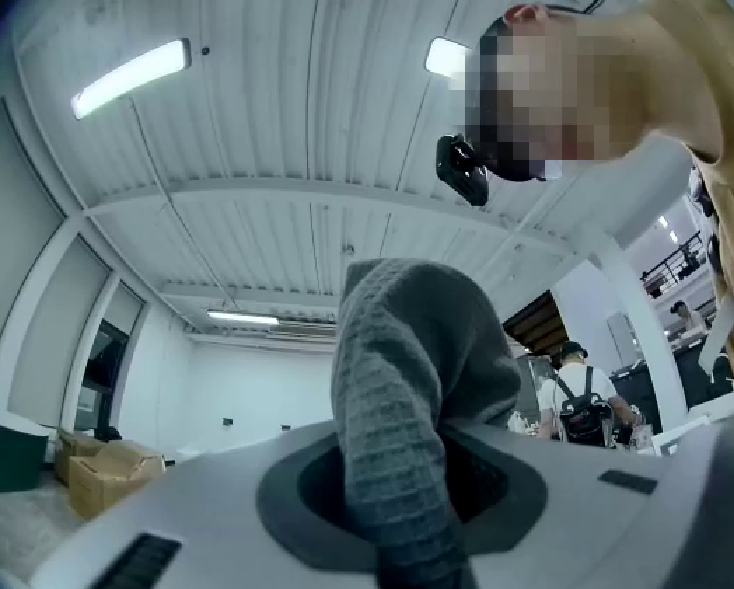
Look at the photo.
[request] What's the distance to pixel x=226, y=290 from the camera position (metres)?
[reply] Depth: 2.726 m.
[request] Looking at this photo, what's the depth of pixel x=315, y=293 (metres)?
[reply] It's 3.006 m away.
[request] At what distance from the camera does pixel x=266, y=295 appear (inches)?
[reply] About 114.6 in from the camera.
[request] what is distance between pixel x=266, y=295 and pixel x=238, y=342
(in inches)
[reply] That's roughly 59.6 in.
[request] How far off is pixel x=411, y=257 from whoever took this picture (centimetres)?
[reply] Close to 234.4 cm.
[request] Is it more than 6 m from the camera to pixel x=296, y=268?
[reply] nope
